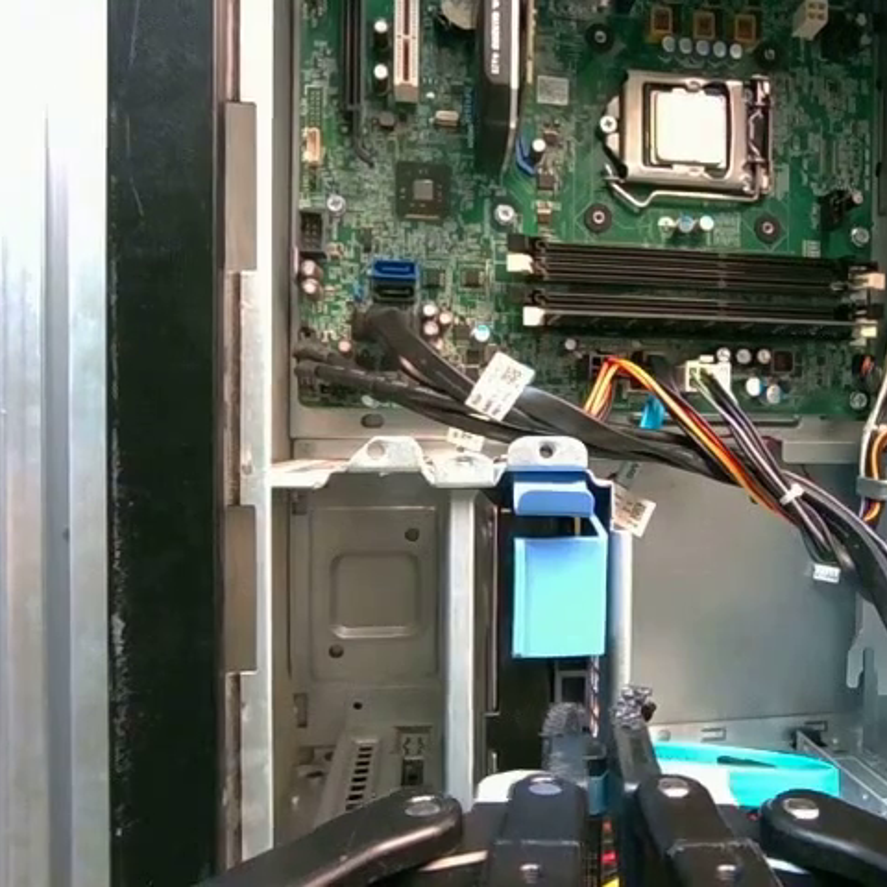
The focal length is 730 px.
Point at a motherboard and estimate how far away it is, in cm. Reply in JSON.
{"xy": [571, 183], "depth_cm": 29.8}
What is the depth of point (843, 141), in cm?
31.9
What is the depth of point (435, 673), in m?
0.31
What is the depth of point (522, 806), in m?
0.11
